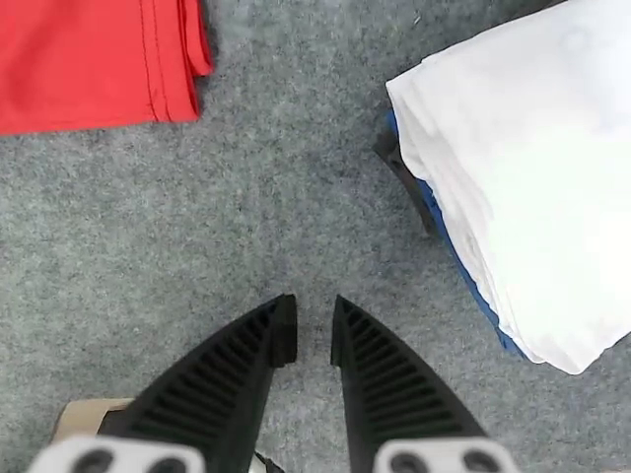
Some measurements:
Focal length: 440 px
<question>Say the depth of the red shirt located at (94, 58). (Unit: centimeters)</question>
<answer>It's about 20.4 cm away.</answer>
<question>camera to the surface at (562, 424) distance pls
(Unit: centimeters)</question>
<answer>Maybe 28.4 cm.</answer>
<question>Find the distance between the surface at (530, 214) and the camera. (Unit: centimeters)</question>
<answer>17.8 cm, roughly.</answer>
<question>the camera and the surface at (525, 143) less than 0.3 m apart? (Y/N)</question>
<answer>Y</answer>
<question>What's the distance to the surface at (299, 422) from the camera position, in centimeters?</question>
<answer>Its depth is about 26.6 cm.</answer>
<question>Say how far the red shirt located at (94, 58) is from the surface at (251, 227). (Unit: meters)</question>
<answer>I get 0.106 m.</answer>
